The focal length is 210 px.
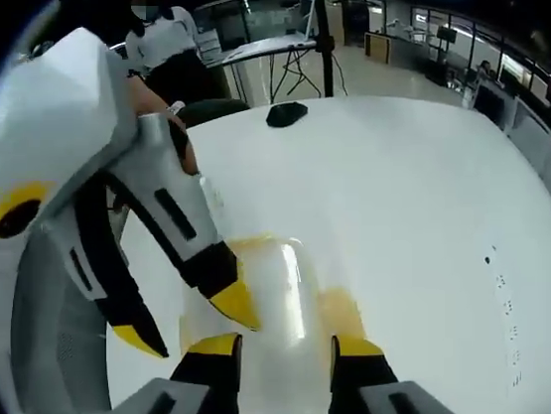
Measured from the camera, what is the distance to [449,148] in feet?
1.075

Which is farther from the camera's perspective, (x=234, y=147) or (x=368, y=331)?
(x=234, y=147)

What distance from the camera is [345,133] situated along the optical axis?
380mm

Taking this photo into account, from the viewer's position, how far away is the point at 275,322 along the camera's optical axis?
0.195 m

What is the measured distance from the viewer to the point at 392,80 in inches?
96.71

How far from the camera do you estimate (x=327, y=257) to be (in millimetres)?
232

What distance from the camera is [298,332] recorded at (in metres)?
0.185

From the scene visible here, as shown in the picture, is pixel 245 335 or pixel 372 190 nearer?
pixel 245 335

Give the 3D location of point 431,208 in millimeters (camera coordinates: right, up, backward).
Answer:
(229, 5, -247)

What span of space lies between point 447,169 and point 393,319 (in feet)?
0.987

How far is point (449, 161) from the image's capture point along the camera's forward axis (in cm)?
30.3

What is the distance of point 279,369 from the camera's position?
162 millimetres

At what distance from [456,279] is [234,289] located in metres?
0.263

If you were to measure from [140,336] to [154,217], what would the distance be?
0.085 m

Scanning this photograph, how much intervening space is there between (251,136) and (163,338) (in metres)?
0.391

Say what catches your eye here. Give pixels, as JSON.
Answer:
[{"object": "desk", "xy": [499, 278]}]

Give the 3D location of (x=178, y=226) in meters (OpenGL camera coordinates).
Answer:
(-0.044, -0.008, -0.087)
